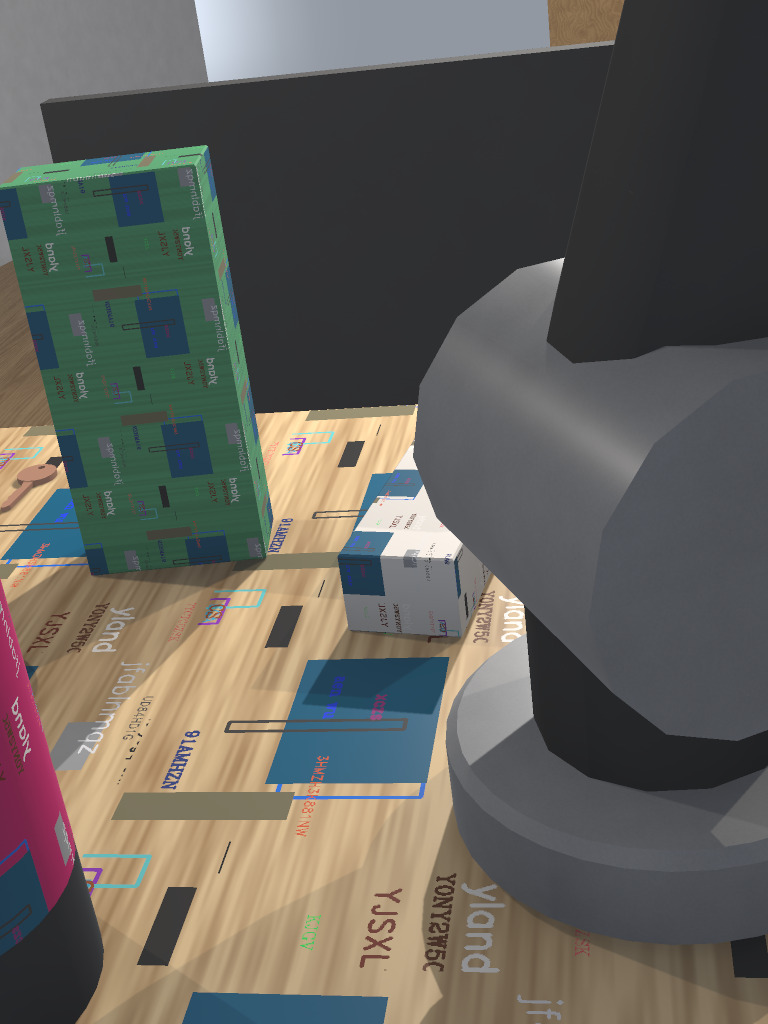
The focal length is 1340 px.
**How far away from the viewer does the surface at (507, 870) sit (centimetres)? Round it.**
roughly 40 cm

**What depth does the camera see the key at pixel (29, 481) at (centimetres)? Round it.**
roughly 74 cm

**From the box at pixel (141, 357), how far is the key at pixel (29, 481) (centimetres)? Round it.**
roughly 18 cm

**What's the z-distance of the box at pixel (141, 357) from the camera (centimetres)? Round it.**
roughly 58 cm

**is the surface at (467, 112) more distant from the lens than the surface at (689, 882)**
yes

